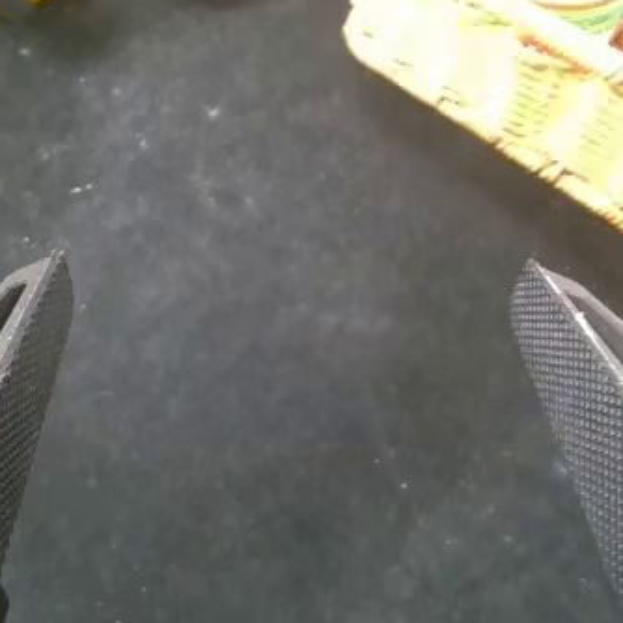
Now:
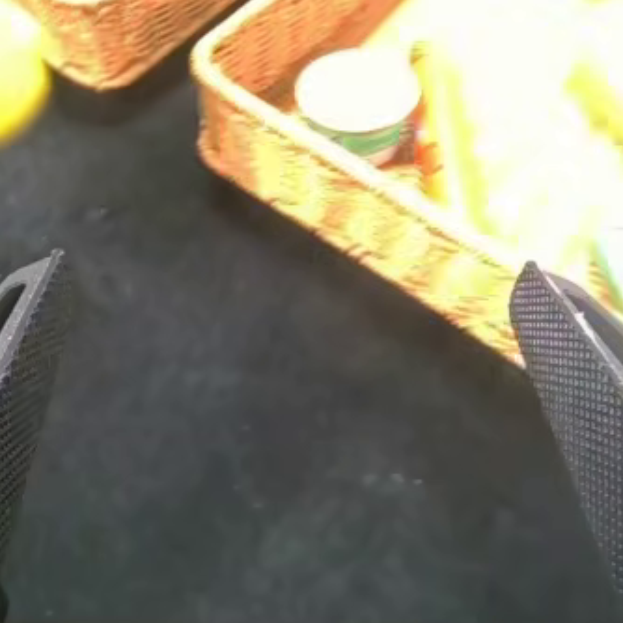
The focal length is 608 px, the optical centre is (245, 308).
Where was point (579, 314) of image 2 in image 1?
on the gripper
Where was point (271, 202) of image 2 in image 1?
[437, 104]
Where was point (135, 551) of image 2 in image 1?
[249, 528]
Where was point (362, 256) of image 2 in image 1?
[560, 178]
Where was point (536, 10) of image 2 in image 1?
out of view
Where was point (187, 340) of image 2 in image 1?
[322, 272]
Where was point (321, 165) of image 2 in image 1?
[526, 44]
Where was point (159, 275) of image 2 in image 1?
[289, 189]
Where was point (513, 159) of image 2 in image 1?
out of view
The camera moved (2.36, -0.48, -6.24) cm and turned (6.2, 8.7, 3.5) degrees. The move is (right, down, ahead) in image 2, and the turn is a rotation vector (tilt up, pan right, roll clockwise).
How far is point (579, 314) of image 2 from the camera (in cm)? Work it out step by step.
In image 1: it moves with the camera, so can't triangulate
Depth ≈ 10.7 cm
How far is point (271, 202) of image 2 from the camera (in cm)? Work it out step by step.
In image 1: (437, 104)
Lens distortion: small
Without the rotation = (437, 104) rotated by (-6.2, -8.7, -3.5) degrees = (325, 173)
Parallax in x = 325 - 271 = 54 px
Pixels from centre = 325 - 245 = 80 px
Depth = (focal length · move right - pixels from centre · move ahead) / parallax = (608 · 2.36 - 80 · (-6.24)) / 54 = (1434.88 - (-499.2)) / 54 = 1934.08 / 54 = 35.8 cm
